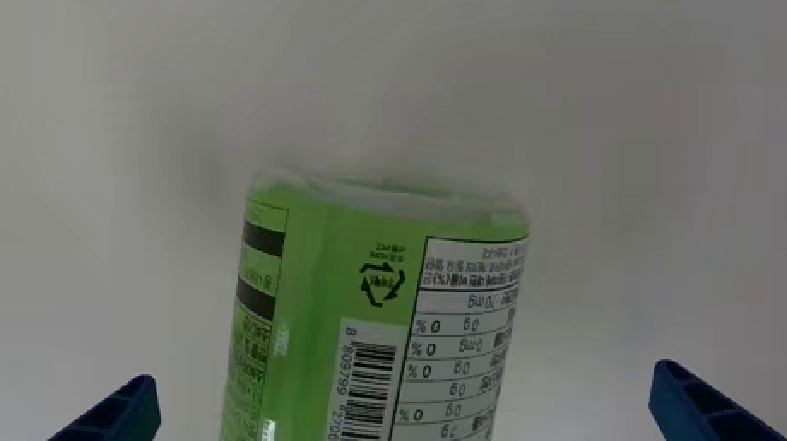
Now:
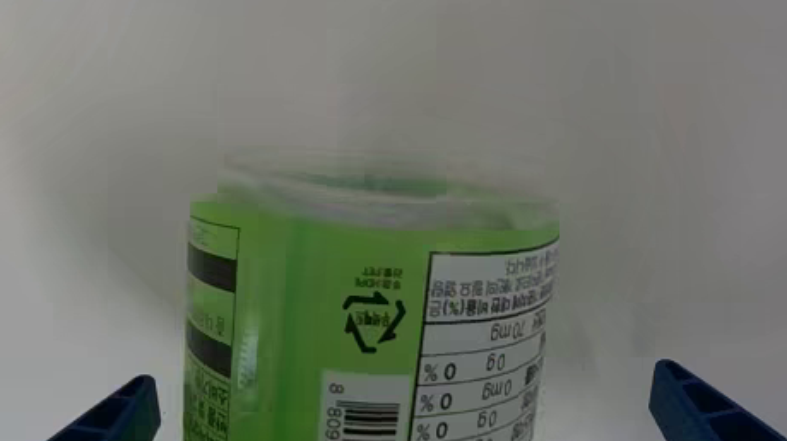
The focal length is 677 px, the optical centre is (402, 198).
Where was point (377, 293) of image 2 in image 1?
[385, 263]
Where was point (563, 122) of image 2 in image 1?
[548, 148]
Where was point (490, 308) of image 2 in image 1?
[468, 282]
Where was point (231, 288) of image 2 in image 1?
[279, 253]
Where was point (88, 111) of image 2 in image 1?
[162, 113]
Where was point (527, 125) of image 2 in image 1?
[519, 148]
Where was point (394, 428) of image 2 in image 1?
[391, 365]
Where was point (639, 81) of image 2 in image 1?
[611, 118]
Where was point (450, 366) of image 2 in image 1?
[436, 323]
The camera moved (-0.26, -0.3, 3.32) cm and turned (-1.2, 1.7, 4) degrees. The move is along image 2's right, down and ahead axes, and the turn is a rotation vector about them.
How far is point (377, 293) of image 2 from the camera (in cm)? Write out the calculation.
Same point in image 1: (385, 263)
Lens distortion: small
Corrected for the turn = (385, 263) rotated by (1.2, -1.7, -4) degrees = (369, 251)
Parallax in y = 251 - 293 = -42 px
Pixels from centre = 251 - 198 = 53 px
Depth = (focal length * move down - pixels from centre * move ahead) / parallax = (677 * (-0.3) - 53 * 3.32) / (-42) = (-203.1 - 175.96) / (-42) = -379.06 / (-42) = 9.0 cm
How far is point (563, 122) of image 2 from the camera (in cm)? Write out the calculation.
Same point in image 1: (548, 148)
Lens distortion: small
Corrected for the turn = (548, 148) rotated by (1.2, -1.7, -4) degrees = (523, 125)
Parallax in x = 523 - 563 = -40 px
Pixels from centre = 523 - 402 = 121 px
Depth = (focal length * move right - pixels from centre * move ahead) / parallax = (677 * (-0.26) - 121 * 3.32) / (-40) = (-176.02 - 401.72) / (-40) = -577.74 / (-40) = 14.4 cm
